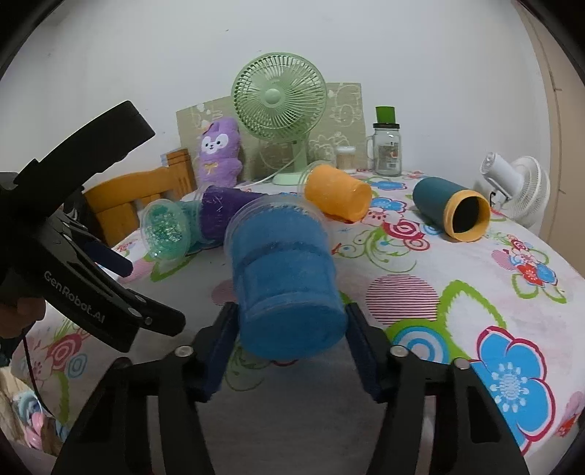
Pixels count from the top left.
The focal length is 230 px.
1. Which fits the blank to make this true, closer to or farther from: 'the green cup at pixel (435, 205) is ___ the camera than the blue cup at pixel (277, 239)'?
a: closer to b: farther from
b
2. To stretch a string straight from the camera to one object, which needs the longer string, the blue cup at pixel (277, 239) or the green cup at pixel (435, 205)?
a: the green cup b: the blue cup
a
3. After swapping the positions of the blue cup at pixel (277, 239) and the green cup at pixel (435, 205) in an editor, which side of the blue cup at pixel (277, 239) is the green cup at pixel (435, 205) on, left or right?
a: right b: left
b
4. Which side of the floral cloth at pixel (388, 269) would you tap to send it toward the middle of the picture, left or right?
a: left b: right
b
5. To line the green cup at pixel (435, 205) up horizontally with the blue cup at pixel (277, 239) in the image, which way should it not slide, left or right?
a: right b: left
a
